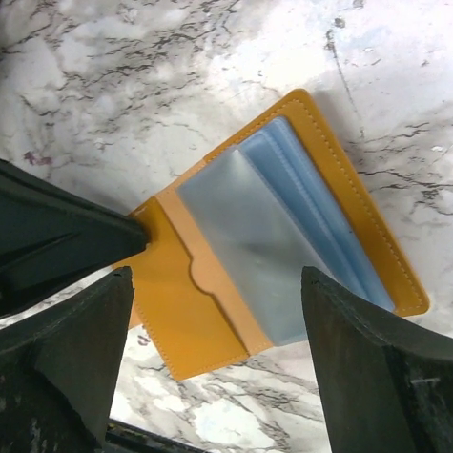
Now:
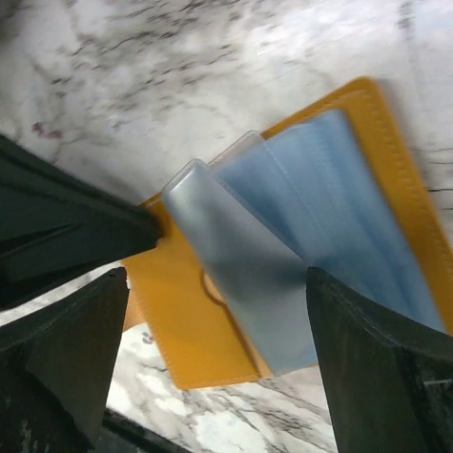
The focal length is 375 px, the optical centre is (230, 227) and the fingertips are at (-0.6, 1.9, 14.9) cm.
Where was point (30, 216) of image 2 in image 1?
[35, 228]
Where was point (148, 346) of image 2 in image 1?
[144, 348]
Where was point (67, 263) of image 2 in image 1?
[67, 269]
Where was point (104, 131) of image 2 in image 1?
[91, 153]
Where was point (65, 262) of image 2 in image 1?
[65, 269]
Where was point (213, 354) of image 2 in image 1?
[204, 342]
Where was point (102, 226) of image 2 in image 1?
[97, 234]
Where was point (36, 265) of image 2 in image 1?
[41, 272]
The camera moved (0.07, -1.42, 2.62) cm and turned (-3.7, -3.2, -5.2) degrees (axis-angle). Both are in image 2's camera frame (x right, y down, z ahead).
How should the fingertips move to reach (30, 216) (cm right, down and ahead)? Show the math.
Same point in image 1: (35, 228)
Lens distortion: small
Corrected for the turn = (35, 228) rotated by (3.7, 3.2, 5.2) degrees = (62, 188)
Shift in x = 62 - 30 = 32 px
Pixels from centre = 62 - 230 = -168 px
Depth = (focal length · move right - pixels from centre · move ahead) / shift = (375 · 0.07 - (-168) · 2.62) / 32 = (26.25 - (-440.16)) / 32 = 466.41 / 32 = 14.6 cm
Right of the camera = (x - centre x) · depth / focal length = (30 - 230) · 14.6 / 375 = -7.8 cm
Down from the camera = (y - centre y) · depth / focal length = (216 - 227) · 14.6 / 375 = -0.4 cm
From the fingertips = (right, down, depth) - fingertips = (-7.8, -0.4, 14.6) - (-0.6, 1.9, 14.9) = (-7.2, -2.3, -0.3) cm
Between the fingers? no
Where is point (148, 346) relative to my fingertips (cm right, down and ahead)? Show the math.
Same point in image 1: (144, 348)
Lens distortion: small
Corrected for the turn = (144, 348) rotated by (3.7, 3.2, 5.2) degrees = (158, 314)
Shift in y = 314 - 346 = -32 px
Pixels from centre = 314 - 227 = 87 px
Depth = (focal length · move down - pixels from centre · move ahead) / shift = (375 · (-1.42) - 87 · 2.62) / (-32) = (-532.5 - 227.94) / (-32) = -760.44 / (-32) = 23.8 cm
Right of the camera = (x - centre x) · depth / focal length = (148 - 230) · 23.8 / 375 = -5.2 cm
Down from the camera = (y - centre y) · depth / focal length = (346 - 227) · 23.8 / 375 = 7.6 cm
From the fingertips = (right, down, depth) - fingertips = (-5.2, 7.6, 23.8) - (-0.6, 1.9, 14.9) = (-4.6, 5.7, 8.9) cm
Between the fingers? no
